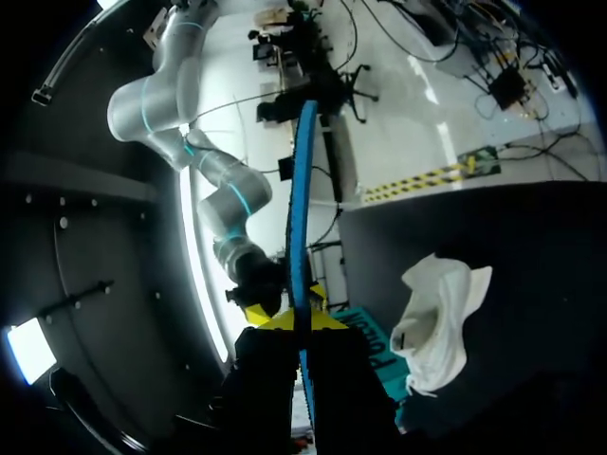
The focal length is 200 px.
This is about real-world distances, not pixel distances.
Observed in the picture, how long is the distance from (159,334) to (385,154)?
3885 mm

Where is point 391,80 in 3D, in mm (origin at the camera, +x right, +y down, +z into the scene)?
(725, -1273, 1193)

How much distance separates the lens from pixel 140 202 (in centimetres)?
213.4

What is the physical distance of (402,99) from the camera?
1.163m

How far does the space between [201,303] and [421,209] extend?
310.0 centimetres

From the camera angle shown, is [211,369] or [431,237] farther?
[211,369]

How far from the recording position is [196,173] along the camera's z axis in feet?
9.868

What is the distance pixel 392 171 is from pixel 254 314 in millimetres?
1733

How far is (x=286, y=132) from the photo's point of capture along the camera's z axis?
3046mm

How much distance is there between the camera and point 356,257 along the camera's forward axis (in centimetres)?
75.7

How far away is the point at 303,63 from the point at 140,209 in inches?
121.14

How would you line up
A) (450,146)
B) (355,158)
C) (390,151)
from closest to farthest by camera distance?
(450,146) < (390,151) < (355,158)

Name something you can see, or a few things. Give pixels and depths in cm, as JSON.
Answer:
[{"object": "light strip", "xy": [196, 274], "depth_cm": 268.1}]

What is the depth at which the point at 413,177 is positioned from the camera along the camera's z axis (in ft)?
4.399

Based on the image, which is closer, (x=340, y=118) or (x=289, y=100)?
(x=289, y=100)

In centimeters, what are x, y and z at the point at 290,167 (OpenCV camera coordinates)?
(-19.5, -94.2, 278.0)

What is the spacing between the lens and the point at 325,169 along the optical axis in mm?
3226

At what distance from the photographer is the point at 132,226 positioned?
218.7 centimetres
